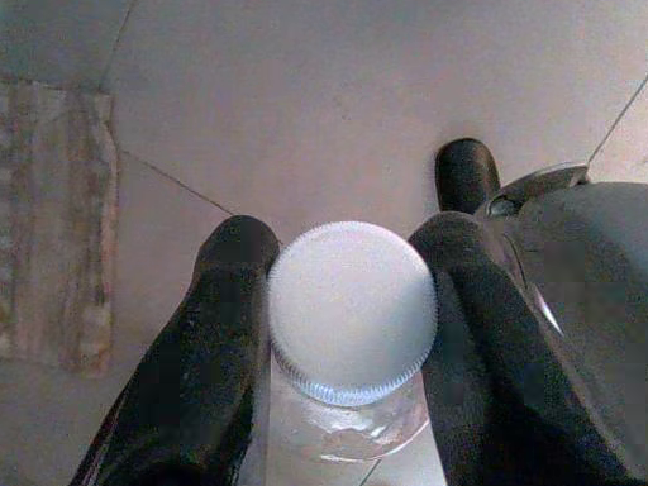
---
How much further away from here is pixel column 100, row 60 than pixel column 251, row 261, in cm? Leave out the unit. 56.2
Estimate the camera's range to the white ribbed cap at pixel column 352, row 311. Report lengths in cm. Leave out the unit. 8.1
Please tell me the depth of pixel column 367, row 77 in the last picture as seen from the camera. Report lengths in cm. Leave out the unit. 59.6
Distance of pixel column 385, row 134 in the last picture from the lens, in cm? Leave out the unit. 60.7
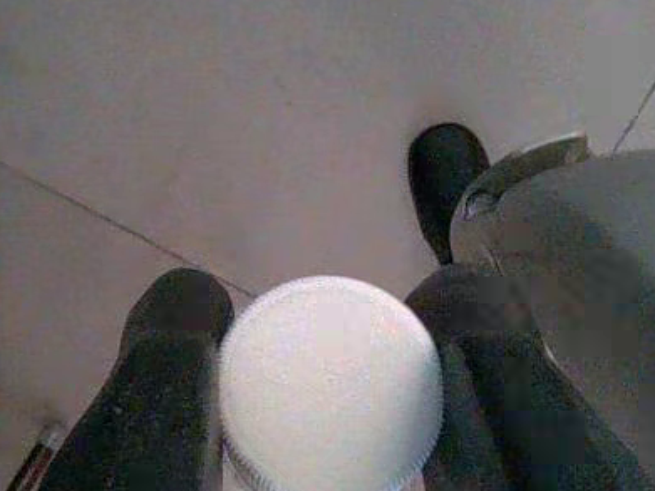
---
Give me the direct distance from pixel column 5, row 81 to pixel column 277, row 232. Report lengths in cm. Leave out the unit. 30.0
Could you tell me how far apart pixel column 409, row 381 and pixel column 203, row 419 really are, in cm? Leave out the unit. 2.6
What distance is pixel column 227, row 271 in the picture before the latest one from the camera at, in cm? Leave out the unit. 7.9
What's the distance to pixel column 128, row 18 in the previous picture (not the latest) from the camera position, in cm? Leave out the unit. 62.6
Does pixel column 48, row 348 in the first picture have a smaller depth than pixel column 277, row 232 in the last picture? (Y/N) N
